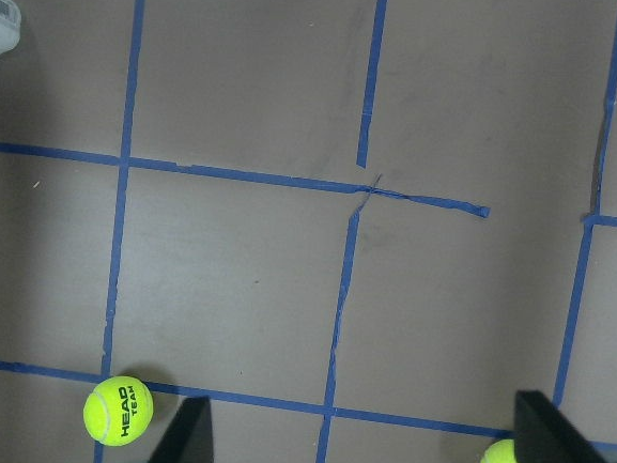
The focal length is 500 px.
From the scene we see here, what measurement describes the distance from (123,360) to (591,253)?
505mm

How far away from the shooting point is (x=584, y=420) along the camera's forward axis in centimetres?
51.6

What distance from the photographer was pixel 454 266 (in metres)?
0.510

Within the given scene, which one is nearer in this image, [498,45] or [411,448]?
[498,45]

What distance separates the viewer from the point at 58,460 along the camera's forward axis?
1.837ft

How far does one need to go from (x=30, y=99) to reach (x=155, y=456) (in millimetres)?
515

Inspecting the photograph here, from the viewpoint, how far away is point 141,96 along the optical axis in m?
0.513

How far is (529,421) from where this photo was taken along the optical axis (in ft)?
0.437

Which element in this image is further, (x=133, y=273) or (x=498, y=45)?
(x=133, y=273)

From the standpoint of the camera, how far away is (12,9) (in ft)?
1.626

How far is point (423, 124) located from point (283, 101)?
144mm

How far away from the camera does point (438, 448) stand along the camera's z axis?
20.86 inches

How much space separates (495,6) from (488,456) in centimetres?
45.3

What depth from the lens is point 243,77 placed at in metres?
0.504

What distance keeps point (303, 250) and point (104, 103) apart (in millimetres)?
256

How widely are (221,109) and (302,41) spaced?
4.19 inches

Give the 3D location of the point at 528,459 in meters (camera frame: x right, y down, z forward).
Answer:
(0.060, 0.062, 0.135)

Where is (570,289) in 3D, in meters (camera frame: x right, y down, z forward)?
(0.270, 0.060, 0.504)

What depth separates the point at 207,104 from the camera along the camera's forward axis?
1.671 feet

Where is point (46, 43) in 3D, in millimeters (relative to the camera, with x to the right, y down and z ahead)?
(-269, -194, 514)
